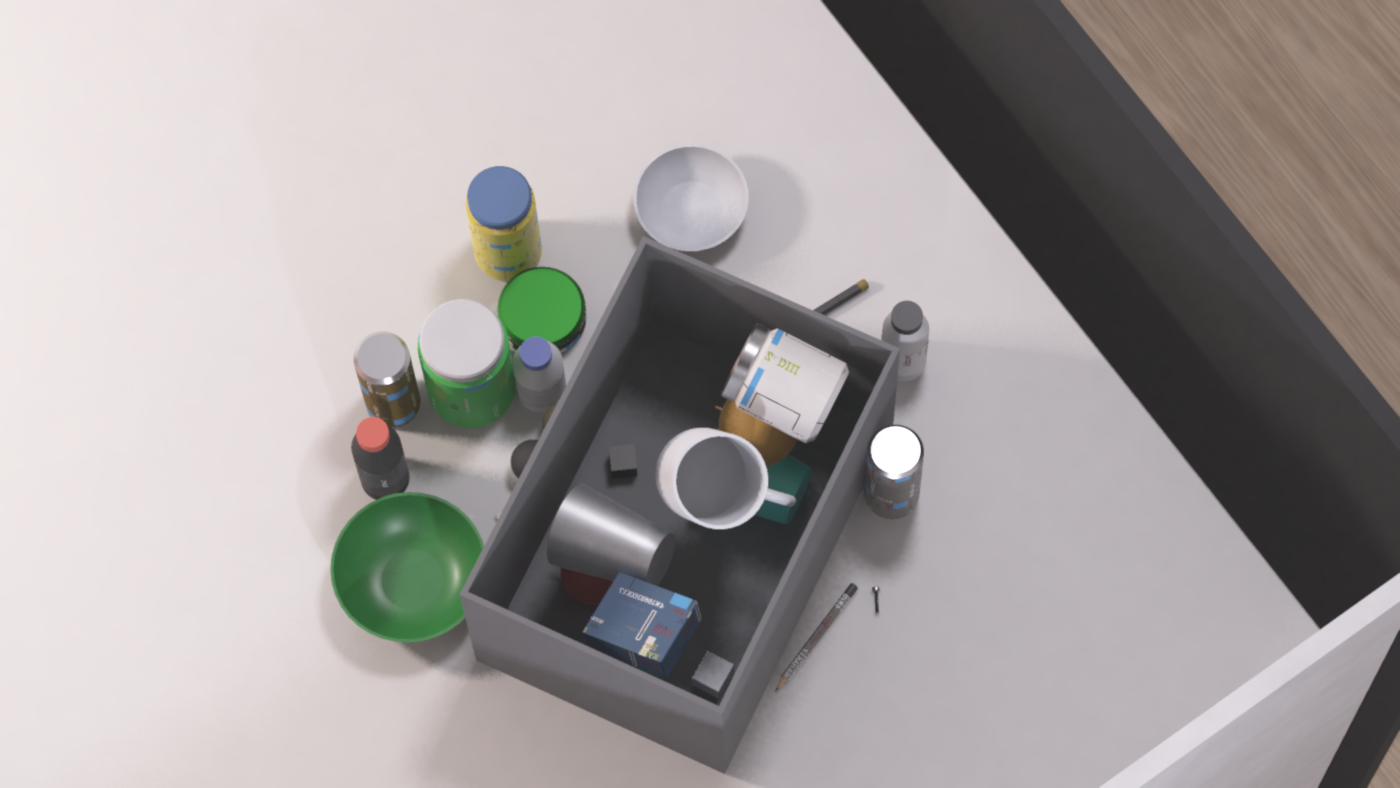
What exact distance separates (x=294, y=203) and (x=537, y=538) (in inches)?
17.02

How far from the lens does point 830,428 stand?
4024mm

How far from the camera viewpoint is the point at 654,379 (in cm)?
404.3

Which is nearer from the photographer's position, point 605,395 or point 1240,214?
point 605,395

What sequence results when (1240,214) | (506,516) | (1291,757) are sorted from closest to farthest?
1. (506,516)
2. (1291,757)
3. (1240,214)

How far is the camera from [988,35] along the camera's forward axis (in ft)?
13.52

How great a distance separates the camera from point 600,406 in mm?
3985

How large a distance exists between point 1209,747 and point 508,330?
0.82 m

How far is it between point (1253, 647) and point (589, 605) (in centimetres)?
62.8

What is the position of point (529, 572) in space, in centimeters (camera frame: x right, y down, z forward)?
(-16.2, 17.0, 398.2)

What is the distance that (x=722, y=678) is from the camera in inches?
154.30

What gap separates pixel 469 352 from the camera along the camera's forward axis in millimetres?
3907

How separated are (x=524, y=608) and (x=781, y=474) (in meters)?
0.28

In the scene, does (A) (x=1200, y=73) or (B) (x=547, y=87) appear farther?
(A) (x=1200, y=73)

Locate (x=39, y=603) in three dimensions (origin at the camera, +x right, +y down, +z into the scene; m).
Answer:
(-0.628, 0.199, 3.983)

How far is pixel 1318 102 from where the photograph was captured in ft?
16.92

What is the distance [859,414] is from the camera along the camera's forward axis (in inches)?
158.46
